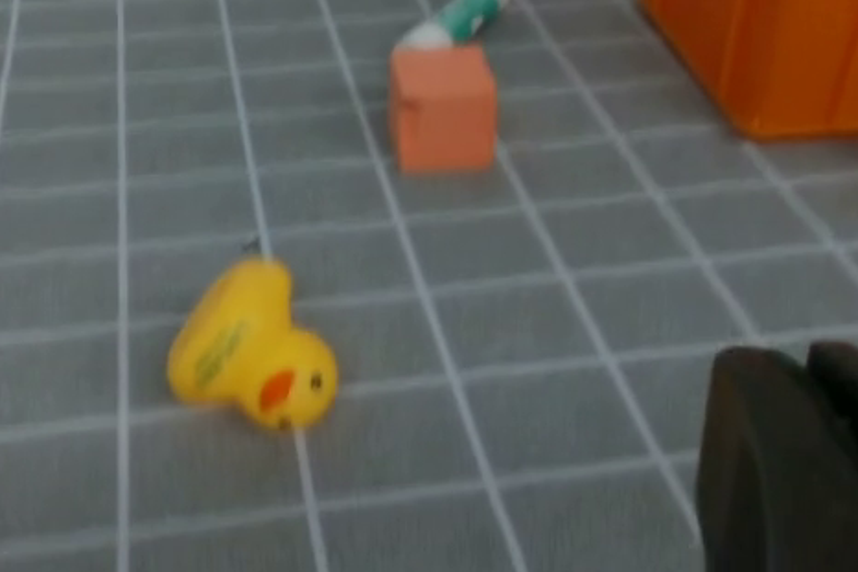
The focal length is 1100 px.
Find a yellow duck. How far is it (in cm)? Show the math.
Location: (240, 352)
Endpoints: (188, 318), (336, 363)
Apparent span = sqrt((336 - 188)**2 + (363 - 318)**2) = 155 px
Physical span ~ 4.5 cm
Distance from the camera = focal length * physical span / apparent span = 1100 * 4.5 / 155 = 31.9 cm
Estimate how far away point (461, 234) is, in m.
0.400
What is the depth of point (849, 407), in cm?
9.5
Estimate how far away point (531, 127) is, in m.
0.460
